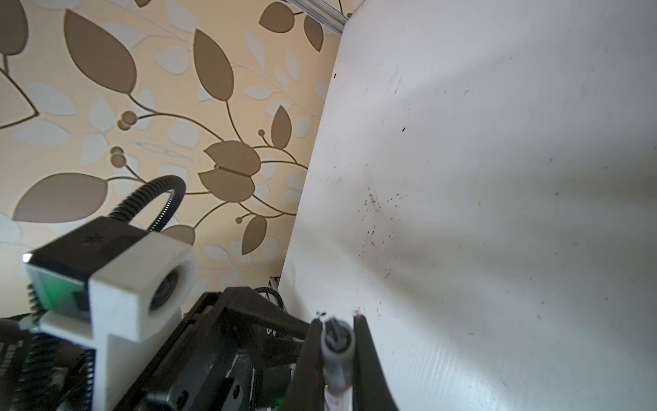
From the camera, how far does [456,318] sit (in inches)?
7.57

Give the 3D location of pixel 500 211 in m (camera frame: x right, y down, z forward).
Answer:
(0.129, 0.008, 0.181)

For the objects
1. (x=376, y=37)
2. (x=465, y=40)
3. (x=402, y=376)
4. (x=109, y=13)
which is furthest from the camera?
(x=109, y=13)

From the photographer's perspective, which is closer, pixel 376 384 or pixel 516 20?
pixel 376 384

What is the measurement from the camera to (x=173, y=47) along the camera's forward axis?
531 millimetres

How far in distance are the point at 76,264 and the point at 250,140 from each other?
58.8cm

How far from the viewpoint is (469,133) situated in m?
0.22

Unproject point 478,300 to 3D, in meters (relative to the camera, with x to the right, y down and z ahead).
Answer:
(0.111, 0.074, 0.180)

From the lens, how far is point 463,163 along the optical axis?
8.62 inches

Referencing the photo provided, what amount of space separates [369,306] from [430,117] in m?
0.23

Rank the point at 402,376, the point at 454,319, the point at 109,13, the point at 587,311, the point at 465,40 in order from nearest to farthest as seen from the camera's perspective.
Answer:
the point at 587,311, the point at 454,319, the point at 402,376, the point at 465,40, the point at 109,13

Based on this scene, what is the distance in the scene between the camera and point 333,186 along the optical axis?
0.46 meters

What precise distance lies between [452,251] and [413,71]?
0.24 metres

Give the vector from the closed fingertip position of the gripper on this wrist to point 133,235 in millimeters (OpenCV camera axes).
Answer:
(-85, -36, 3)

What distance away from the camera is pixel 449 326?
0.20 metres

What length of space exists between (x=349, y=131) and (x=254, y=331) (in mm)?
365

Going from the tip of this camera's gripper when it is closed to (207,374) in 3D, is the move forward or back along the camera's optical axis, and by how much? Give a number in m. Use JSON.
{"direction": "forward", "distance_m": 0.045}

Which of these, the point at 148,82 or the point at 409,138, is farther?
the point at 148,82

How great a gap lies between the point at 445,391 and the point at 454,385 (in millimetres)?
11

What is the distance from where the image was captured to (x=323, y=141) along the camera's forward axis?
565 mm

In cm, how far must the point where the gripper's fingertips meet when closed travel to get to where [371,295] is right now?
20.9

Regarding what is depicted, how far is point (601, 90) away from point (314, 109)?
62.7cm

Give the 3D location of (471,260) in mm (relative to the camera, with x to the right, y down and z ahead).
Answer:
(112, 48, 192)

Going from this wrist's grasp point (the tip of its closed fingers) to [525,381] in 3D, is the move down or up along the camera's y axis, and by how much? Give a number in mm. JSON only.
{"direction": "down", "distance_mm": 58}

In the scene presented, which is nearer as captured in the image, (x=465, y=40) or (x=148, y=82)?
(x=465, y=40)

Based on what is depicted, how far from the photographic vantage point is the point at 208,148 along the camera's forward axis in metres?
0.58

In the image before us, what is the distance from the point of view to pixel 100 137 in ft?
1.62
